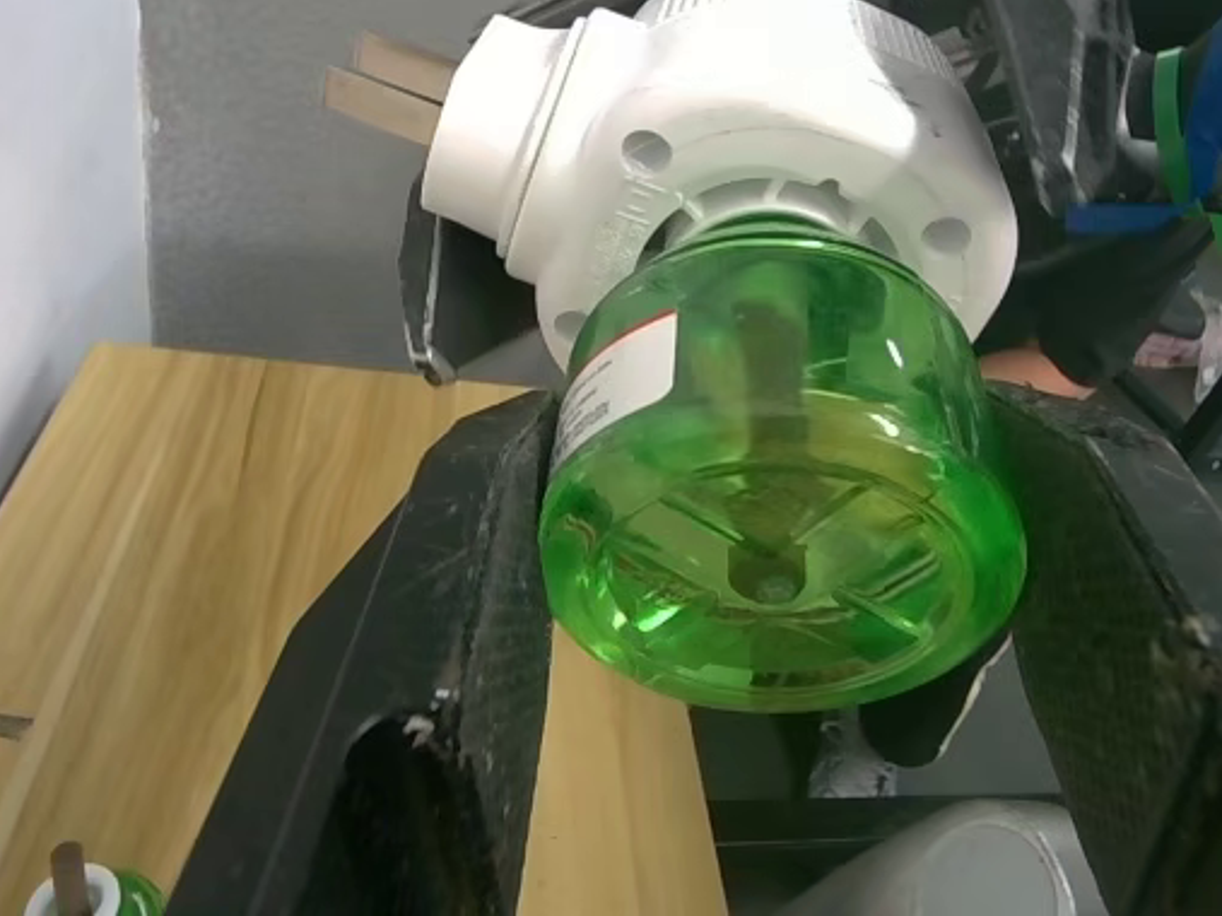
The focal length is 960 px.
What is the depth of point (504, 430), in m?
0.08
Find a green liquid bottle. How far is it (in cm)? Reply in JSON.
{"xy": [779, 519], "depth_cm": 8.1}
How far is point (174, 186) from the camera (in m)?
0.69
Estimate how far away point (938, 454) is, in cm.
7.5
